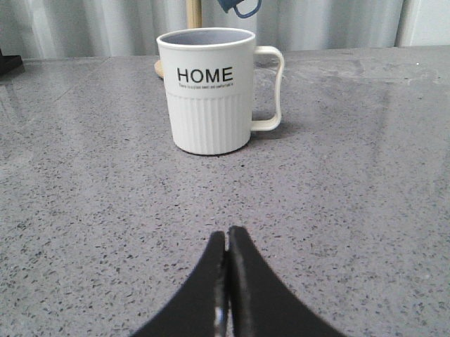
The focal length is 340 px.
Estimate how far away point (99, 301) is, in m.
0.173
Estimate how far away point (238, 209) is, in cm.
23.3
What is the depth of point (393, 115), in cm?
37.4
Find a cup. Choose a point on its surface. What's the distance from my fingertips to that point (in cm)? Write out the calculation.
Where the fingertips would meet: pixel (230, 254), depth ≈ 11.7 cm
Cup: pixel (211, 92), depth ≈ 27.5 cm
Ahead = object depth - fingertip depth = 27.5 - 11.7 = 15.8 cm
Right of the fingertips ≈ -1.4 cm
Down from the fingertips ≈ -8.7 cm
Straight-line distance = sqrt(ahead^2 + right^2 + down^2) = sqrt(15.8^2 + (-1.4)^2 + (-8.7)^2) = 18.1 cm
